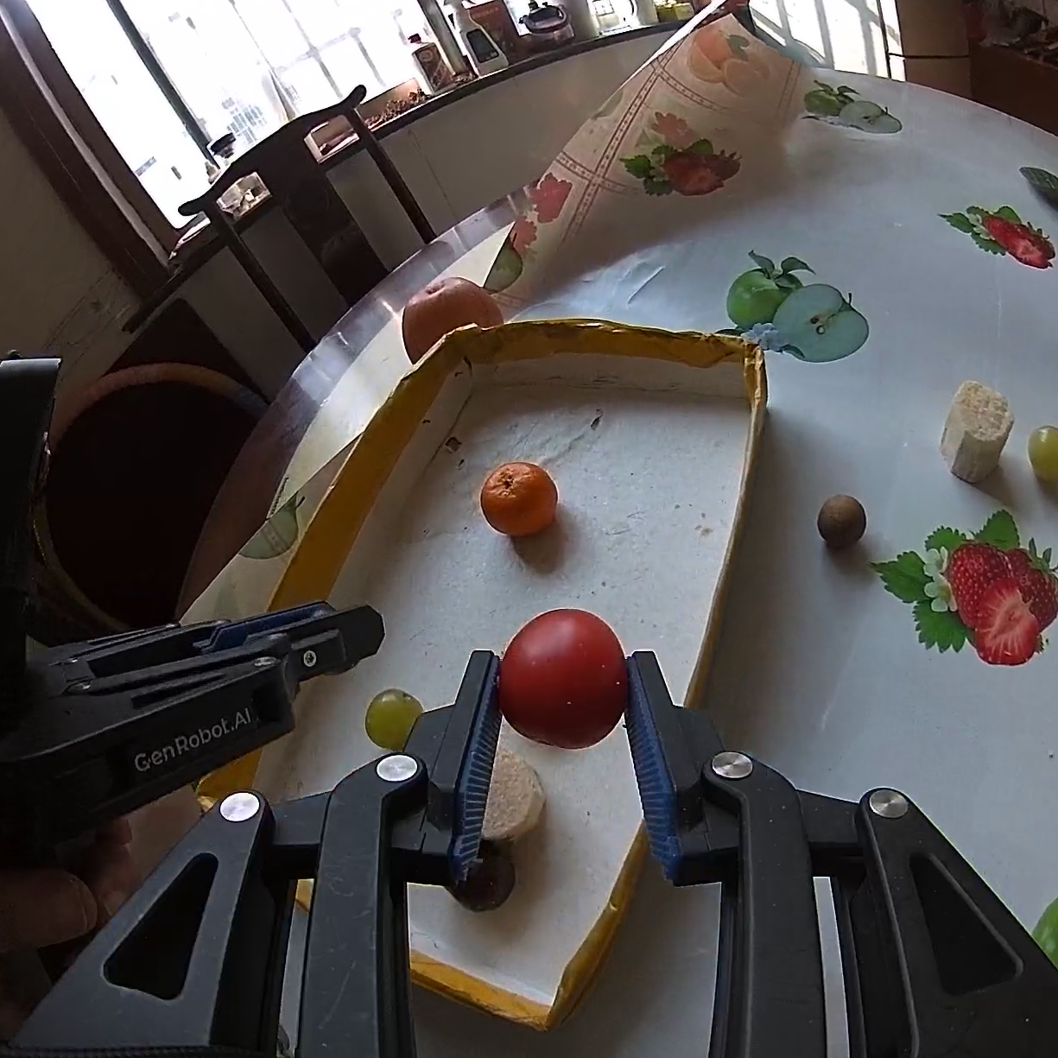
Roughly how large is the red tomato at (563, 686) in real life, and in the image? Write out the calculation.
Actual size: about 3.1 cm
Edge pixels: (563, 608), (563, 748)
Apparent size = 748 - 608 = 140 px
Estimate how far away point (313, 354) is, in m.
0.547
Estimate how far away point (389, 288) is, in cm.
57.3
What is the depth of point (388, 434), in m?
0.274
